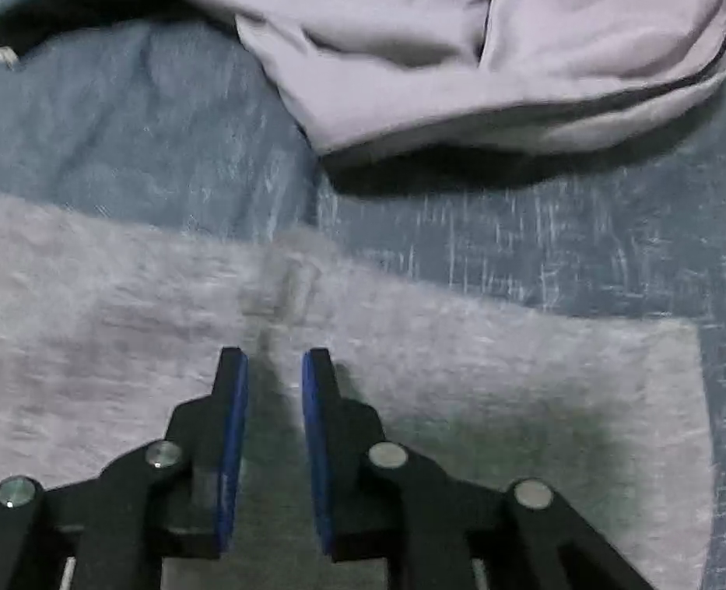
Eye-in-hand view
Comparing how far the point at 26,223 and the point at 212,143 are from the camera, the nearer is the point at 26,223.
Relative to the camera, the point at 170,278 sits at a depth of 14.2 cm.
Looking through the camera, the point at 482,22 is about 19.2 cm away.
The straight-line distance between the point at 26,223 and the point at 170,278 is 6.9 cm.
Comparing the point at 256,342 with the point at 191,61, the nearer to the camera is the point at 256,342.
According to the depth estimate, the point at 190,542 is 6.3 cm from the camera.
